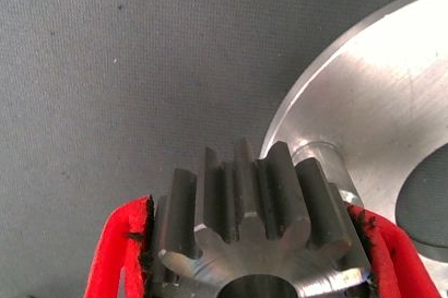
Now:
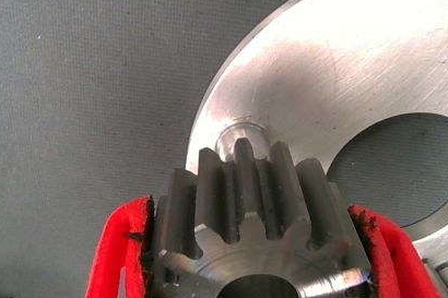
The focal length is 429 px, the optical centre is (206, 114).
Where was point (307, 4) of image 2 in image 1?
[385, 24]
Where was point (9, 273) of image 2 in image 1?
[78, 286]
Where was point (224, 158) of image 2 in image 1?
hidden
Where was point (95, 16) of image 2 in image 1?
[170, 39]
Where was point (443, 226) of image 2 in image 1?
out of view
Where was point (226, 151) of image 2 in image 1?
hidden
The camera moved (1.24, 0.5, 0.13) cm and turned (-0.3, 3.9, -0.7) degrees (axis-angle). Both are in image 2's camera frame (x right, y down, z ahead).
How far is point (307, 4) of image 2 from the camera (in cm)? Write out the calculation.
Same point in image 1: (385, 24)
Lens distortion: small
With the camera's turn undone = (385, 24) rotated by (0.3, -3.9, 0.7) degrees = (353, 26)
Disparity in x = 353 - 307 = 46 px
Pixels from centre = 353 - 206 = 147 px
Depth = (focal length * move right - pixels from centre * move ahead) / disparity = (429 * 1.24 - 147 * 0.13) / 46 = (531.96 - 19.11) / 46 = 512.85 / 46 = 11.1 cm
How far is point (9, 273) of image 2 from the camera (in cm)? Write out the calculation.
Same point in image 1: (78, 286)
Lens distortion: small
With the camera's turn undone = (78, 286) rotated by (0.3, -3.9, 0.7) degrees = (44, 286)
Disparity in x = 44 - 9 = 35 px
Pixels from centre = 44 - 206 = -162 px
Depth = (focal length * move right - pixels from centre * move ahead) / disparity = (429 * 1.24 - (-162) * 0.13) / 35 = (531.96 - (-21.06)) / 35 = 553.02 / 35 = 15.8 cm
